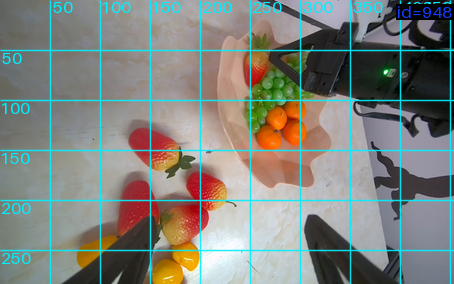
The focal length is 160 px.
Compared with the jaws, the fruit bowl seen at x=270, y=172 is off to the right.
